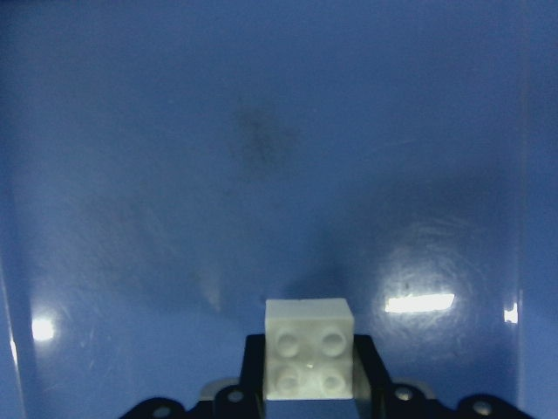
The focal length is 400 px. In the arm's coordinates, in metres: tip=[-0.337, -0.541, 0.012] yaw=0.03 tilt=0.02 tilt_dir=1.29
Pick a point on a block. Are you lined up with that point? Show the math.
Block: at (309, 332)
Where the gripper would land: (312, 356)
Offset right in the image ≈ -0.002 m
Offset up in the image ≈ 0.013 m
Image right, in the arm's axes = (cos(yaw), sin(yaw)) = (cos(0.03), sin(0.03)) = (1.000, 0.030)
Image up, in the arm's axes = (-sin(yaw), cos(yaw)) = (-0.030, 1.000)
Move = offset right × image right + offset up × image up = -0.002 × (1.000, 0.030) + 0.013 × (-0.030, 1.000) = (-0.002, 0.013) m
Target = tip + move = (-0.337, -0.541) + (-0.002, 0.013) = (-0.339, -0.528) m
Distance to move = √((-0.002)² + 0.013²) = 0.013 m
Lined up (within 0.02 m)? 0.013 < 0.02, so yes
